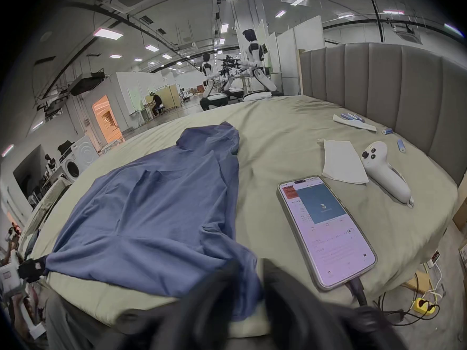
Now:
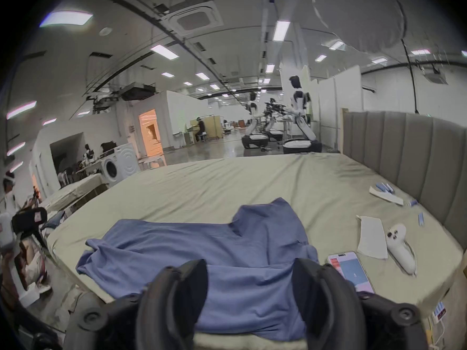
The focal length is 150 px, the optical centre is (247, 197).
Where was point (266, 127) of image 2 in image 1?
[225, 86]
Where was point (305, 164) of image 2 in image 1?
[259, 106]
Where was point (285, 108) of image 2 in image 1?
[240, 62]
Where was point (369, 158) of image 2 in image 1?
[332, 94]
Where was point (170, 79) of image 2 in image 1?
[118, 60]
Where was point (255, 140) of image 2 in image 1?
[214, 101]
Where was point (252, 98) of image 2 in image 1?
[206, 59]
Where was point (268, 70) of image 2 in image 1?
[222, 31]
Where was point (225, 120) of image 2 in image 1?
[182, 89]
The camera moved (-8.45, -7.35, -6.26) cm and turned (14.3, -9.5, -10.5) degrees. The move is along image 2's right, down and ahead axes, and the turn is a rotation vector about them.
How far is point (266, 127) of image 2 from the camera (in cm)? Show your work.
Same point in image 1: (225, 86)
Lens distortion: too large to triangulate
Depth by eye ≈ 492.3 cm
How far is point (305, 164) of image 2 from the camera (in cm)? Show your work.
Same point in image 1: (259, 106)
Lens distortion: too large to triangulate
Depth by eye ≈ 82.6 cm
